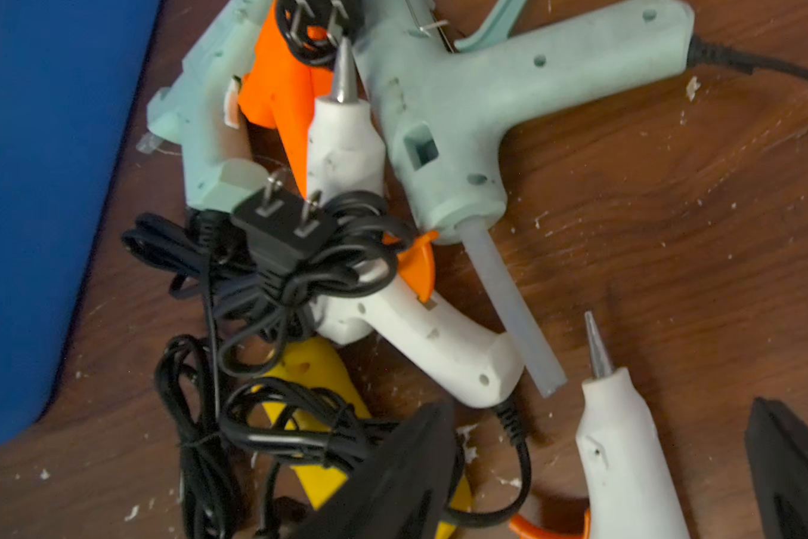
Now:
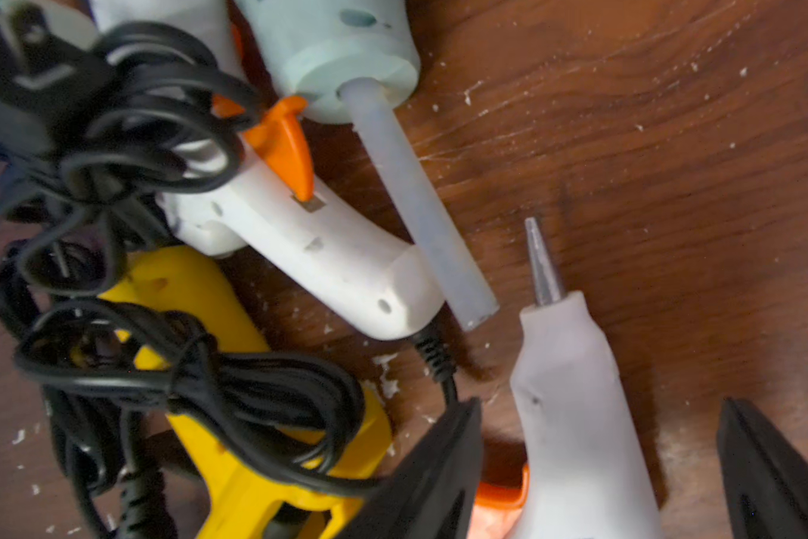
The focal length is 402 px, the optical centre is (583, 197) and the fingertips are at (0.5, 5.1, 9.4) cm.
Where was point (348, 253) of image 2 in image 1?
[457, 339]
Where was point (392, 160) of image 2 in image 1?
[490, 271]
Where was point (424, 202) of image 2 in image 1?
[513, 300]
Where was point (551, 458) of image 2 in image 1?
[611, 498]
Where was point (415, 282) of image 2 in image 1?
[505, 361]
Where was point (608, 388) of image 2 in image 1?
[650, 442]
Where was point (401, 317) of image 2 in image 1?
[495, 388]
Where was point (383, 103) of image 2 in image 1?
[485, 231]
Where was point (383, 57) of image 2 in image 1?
[490, 202]
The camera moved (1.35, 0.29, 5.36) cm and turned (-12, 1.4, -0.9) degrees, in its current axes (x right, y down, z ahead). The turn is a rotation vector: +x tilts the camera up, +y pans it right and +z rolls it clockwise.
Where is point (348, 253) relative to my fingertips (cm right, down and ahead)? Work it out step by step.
Same point in image 1: (457, 339)
Lens distortion: small
With the camera's turn undone = (457, 339) rotated by (12, -1.4, 0.9) degrees = (451, 248)
Parallax in x = 451 - 348 = 103 px
Pixels from centre = 451 - 583 = -132 px
Depth = (focal length · move right - pixels from centre · move ahead) / parallax = (402 · 1.35 - (-132) · 5.36) / 103 = (542.7 - (-707.52)) / 103 = 1250.22 / 103 = 12.1 cm
Right of the camera = (x - centre x) · depth / focal length = (348 - 583) · 12.1 / 402 = -7.1 cm
Down from the camera = (y - centre y) · depth / focal length = (253 - 197) · 12.1 / 402 = 1.7 cm
Offset = (right, down, depth) - fingertips = (-7.1, 1.7, 12.1) - (0.5, 5.1, 9.4) = (-7.6, -3.4, 2.7) cm
Would closing now pinch that exact spot? no
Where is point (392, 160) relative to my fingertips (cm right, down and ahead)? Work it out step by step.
Same point in image 1: (490, 271)
Lens distortion: small
With the camera's turn undone = (490, 271) rotated by (12, -1.4, 0.9) degrees = (481, 185)
Parallax in x = 481 - 392 = 89 px
Pixels from centre = 481 - 583 = -102 px
Depth = (focal length · move right - pixels from centre · move ahead) / parallax = (402 · 1.35 - (-102) · 5.36) / 89 = (542.7 - (-546.72)) / 89 = 1089.42 / 89 = 12.2 cm
Right of the camera = (x - centre x) · depth / focal length = (392 - 583) · 12.2 / 402 = -5.8 cm
Down from the camera = (y - centre y) · depth / focal length = (160 - 197) · 12.2 / 402 = -1.1 cm
Offset = (right, down, depth) - fingertips = (-5.8, -1.1, 12.2) - (0.5, 5.1, 9.4) = (-6.3, -6.2, 2.8) cm
Would closing now pinch that exact spot? no
